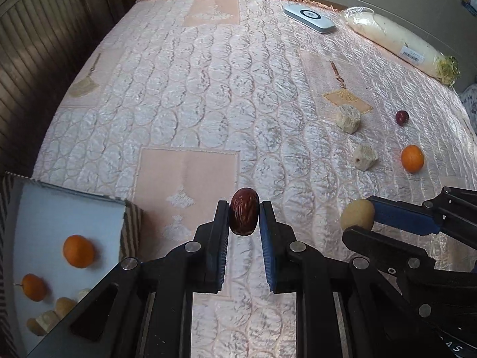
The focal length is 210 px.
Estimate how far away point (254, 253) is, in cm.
16.4
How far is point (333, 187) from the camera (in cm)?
19.3
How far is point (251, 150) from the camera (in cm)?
20.5
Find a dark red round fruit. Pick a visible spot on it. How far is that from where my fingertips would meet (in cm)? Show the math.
Where the fingertips would meet: at (242, 213), depth ≈ 13.1 cm
Dark red round fruit: at (244, 204), depth ≈ 11.8 cm
Forward = object depth - fingertip depth = 11.8 - 13.1 = -1.3 cm
Right of the fingertips ≈ 0.1 cm
Down from the fingertips ≈ -0.9 cm
Straight-line distance = √(forward² + right² + down²) = √((-1.3)² + 0.1² + (-0.9)²) = 1.6 cm
